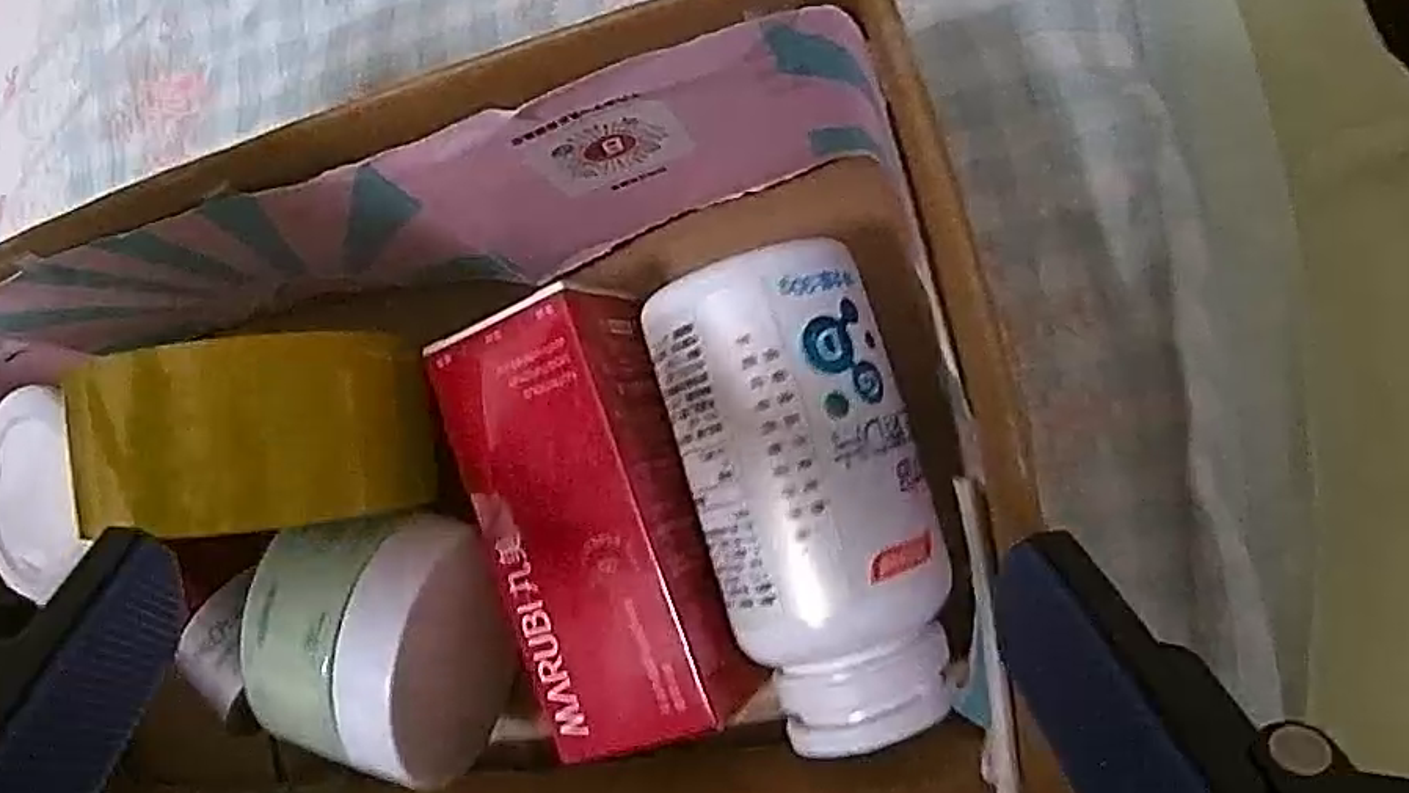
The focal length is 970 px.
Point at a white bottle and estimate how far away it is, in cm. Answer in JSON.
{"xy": [779, 380], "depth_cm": 18.3}
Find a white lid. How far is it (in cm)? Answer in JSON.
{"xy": [421, 677], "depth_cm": 19.3}
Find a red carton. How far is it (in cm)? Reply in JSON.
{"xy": [551, 401], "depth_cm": 20.7}
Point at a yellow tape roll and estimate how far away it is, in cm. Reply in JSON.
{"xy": [247, 429], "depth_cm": 19.7}
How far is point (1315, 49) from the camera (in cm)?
20.7
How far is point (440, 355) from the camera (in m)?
0.221
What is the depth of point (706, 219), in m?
0.240
